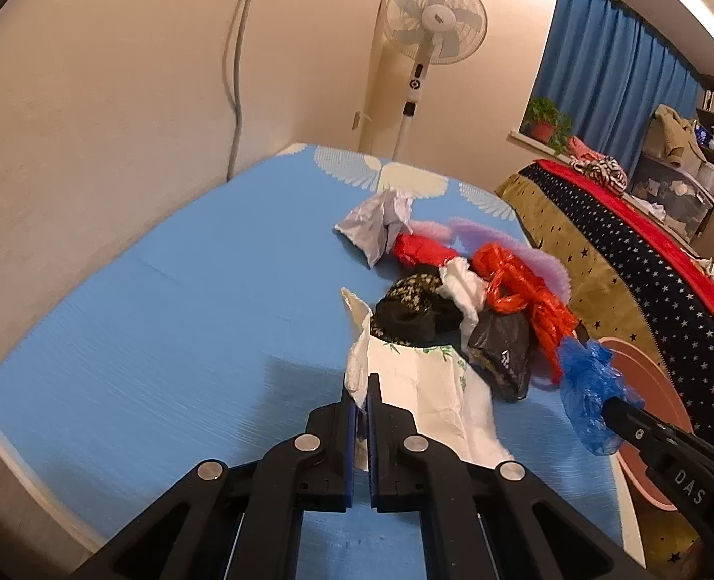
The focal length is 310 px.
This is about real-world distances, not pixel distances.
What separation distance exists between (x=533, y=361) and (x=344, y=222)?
23.8cm

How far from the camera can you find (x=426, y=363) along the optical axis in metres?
0.17

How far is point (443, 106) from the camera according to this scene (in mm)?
1317

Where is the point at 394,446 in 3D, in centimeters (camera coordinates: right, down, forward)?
(1.0, 4.4, 8.0)

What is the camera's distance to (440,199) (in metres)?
0.52

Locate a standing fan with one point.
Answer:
[433,26]

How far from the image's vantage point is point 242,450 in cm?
14.0

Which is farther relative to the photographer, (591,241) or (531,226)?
(531,226)

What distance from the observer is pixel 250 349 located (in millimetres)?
194

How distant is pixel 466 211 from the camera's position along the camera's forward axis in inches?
19.35

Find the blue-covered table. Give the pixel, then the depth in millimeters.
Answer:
(160, 329), 187 millimeters

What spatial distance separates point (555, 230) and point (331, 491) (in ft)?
2.94

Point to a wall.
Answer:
[84,152]

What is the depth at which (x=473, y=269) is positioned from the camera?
25.5cm

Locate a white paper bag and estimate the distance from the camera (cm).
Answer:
(428,384), 16.1 cm

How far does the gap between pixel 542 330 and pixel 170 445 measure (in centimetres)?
27.2

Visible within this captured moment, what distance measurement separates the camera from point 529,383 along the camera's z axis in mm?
215

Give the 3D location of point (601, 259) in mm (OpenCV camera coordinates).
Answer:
(517, -71, 509)

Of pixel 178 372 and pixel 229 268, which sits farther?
pixel 229 268

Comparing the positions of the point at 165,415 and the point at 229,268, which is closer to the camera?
the point at 165,415

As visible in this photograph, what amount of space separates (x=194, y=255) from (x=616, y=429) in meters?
0.34
